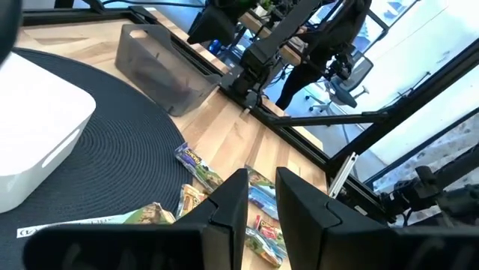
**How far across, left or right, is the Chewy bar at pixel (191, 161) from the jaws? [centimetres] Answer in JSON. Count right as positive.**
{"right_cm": -9.5}

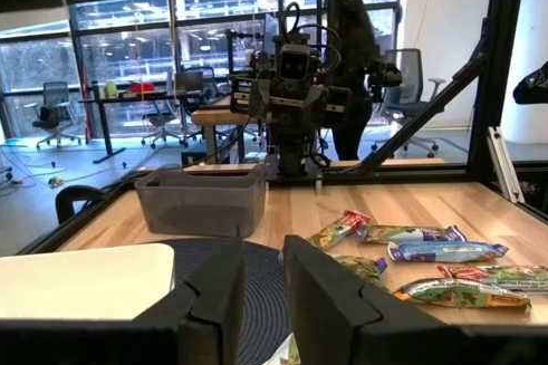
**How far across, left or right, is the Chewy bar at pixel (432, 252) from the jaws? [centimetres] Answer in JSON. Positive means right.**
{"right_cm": 23.7}

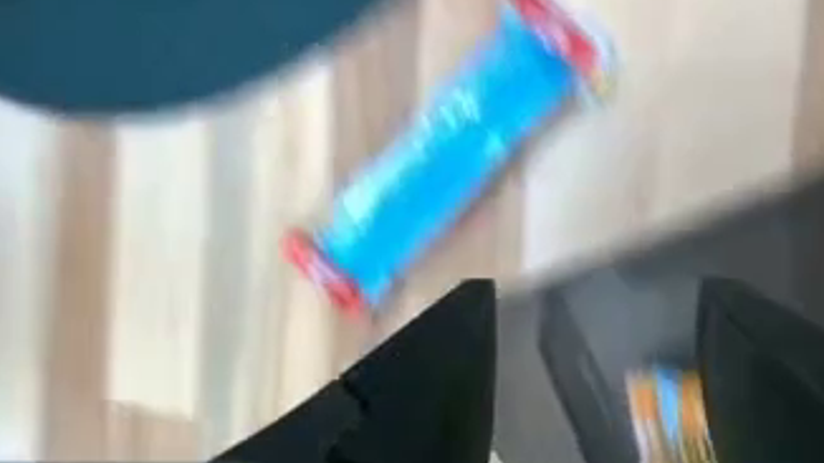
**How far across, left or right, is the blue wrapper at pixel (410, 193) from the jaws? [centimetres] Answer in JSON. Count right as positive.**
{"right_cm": -5.0}

